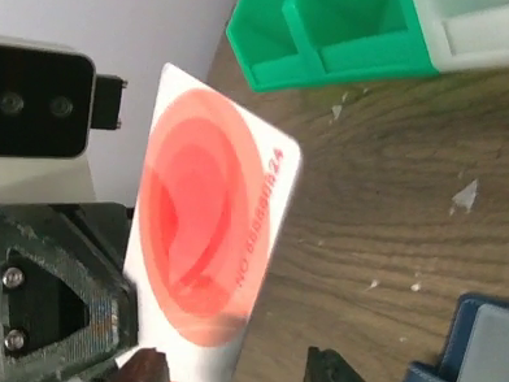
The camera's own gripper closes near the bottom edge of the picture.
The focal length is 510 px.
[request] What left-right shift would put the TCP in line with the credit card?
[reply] 3mm left.
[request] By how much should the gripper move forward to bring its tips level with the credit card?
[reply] 22mm.
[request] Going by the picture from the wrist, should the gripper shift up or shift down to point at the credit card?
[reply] Up.
